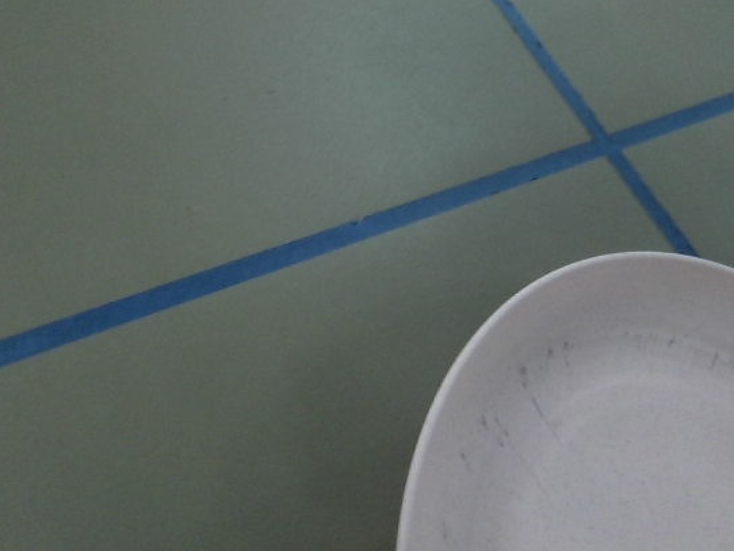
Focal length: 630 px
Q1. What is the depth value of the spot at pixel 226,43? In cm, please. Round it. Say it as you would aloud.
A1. thirty-two centimetres

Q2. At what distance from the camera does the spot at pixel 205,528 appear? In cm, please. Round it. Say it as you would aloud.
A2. twenty-two centimetres

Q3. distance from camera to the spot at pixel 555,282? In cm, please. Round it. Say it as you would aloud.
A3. twenty-two centimetres

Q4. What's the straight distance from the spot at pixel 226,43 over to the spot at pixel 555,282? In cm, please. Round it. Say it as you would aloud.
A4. twenty-one centimetres

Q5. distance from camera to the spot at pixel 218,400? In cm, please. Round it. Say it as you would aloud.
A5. twenty-four centimetres

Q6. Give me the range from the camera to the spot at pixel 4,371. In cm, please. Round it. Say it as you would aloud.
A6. twenty-three centimetres

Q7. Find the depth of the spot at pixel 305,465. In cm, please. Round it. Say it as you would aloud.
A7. twenty-three centimetres

